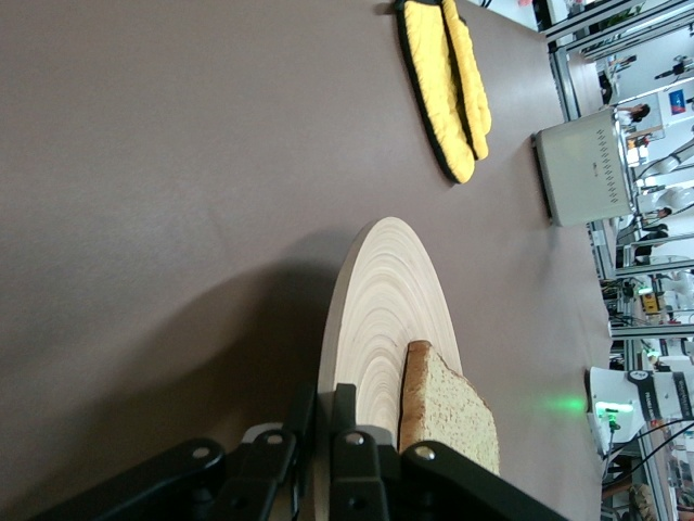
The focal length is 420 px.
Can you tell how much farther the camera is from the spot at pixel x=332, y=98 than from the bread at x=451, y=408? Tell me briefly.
Around 113mm deeper.
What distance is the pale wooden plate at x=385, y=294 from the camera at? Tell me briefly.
The depth is 244mm.
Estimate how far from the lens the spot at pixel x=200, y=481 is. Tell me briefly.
I'd estimate 105mm.
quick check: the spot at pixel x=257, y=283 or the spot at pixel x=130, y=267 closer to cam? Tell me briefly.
Looks like the spot at pixel x=130, y=267.
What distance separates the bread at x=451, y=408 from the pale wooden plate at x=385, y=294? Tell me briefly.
About 80mm, straight-line.
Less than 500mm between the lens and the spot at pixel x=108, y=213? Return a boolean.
True
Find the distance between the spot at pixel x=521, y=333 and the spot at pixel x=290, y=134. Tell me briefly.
~540mm
